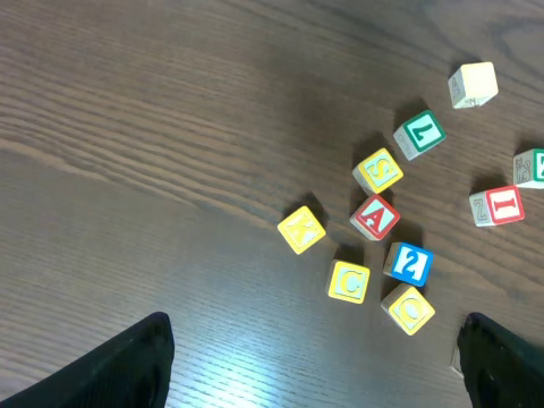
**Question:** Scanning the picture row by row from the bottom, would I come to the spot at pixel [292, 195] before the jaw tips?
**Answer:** no

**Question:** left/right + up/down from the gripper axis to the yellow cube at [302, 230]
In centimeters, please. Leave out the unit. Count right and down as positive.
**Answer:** (-0.9, 8.2)

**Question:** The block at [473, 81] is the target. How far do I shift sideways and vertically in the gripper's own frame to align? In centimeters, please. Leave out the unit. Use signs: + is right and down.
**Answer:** (14.3, -2.7)

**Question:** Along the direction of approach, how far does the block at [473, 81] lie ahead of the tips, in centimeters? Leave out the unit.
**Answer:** 27.1

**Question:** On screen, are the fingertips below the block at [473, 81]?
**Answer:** yes

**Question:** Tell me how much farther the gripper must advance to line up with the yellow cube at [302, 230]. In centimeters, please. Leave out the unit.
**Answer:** 19.4

